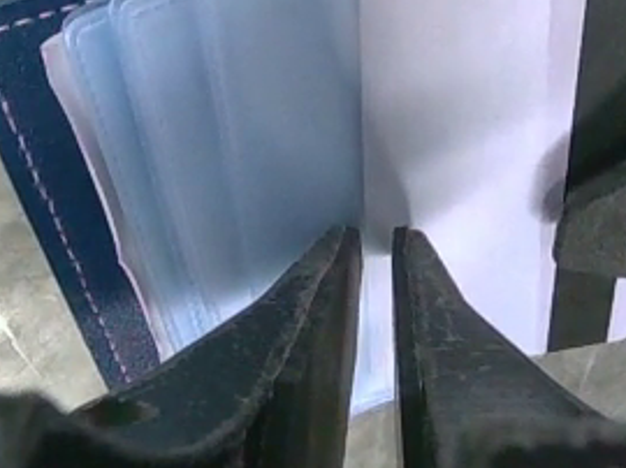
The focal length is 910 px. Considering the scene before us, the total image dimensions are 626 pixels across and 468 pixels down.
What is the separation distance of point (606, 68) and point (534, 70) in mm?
13

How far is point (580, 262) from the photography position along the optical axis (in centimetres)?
14.8

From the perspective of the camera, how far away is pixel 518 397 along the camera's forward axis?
0.079 metres

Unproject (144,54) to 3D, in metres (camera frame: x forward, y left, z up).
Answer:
(0.127, 0.023, 0.025)

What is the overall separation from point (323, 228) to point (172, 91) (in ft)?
0.113

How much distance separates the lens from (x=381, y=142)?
0.143 metres

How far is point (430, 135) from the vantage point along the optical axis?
143mm

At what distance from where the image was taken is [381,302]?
6.42 inches

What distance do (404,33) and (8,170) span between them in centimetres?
6.1

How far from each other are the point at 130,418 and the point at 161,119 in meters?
0.065

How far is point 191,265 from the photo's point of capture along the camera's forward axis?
0.148m

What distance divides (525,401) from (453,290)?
0.135 ft

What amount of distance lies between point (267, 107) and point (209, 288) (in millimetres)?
33

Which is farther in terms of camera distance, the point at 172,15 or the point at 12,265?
the point at 12,265

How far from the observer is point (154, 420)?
77 mm

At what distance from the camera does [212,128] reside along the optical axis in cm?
13.6

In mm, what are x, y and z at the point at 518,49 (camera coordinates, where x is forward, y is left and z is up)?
(137, -32, 29)

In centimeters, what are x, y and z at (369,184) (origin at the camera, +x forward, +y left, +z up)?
(14.7, -0.9, 0.8)

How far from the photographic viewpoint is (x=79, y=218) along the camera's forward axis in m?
0.142
